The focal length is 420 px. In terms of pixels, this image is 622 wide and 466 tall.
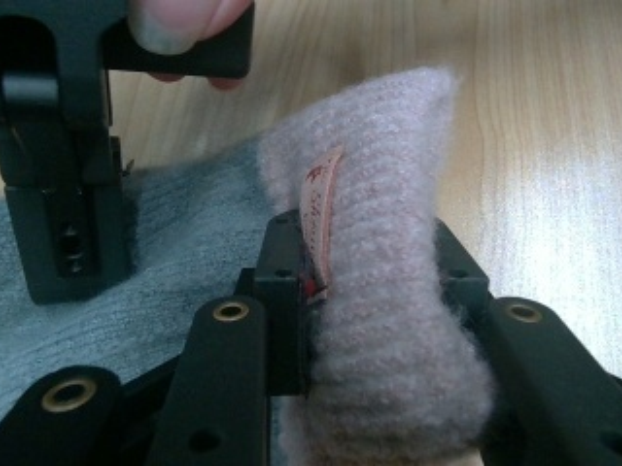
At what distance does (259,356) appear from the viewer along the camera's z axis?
0.061 metres

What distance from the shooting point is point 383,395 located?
69mm

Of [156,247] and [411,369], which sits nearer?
[411,369]

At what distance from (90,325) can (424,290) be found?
84 millimetres

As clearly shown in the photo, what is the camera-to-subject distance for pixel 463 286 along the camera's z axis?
72 millimetres

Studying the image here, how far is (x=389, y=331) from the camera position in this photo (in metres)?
0.070

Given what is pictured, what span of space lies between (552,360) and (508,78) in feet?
0.381

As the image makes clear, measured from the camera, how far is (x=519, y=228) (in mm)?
122

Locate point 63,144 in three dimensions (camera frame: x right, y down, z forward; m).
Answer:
(-0.052, -0.019, 0.089)

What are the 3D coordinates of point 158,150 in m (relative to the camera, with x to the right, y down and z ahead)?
(-0.058, -0.032, 0.162)

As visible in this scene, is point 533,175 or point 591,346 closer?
point 591,346

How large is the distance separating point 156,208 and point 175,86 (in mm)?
68

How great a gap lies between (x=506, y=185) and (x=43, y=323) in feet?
0.456

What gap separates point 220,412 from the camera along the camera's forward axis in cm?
5.1

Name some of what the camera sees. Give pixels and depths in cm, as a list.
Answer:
- grey-and-pink knitted wool glove (387, 321): 7.0 cm

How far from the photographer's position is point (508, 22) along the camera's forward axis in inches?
6.11

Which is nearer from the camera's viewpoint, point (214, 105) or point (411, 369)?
point (411, 369)

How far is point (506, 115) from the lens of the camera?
13.9 centimetres
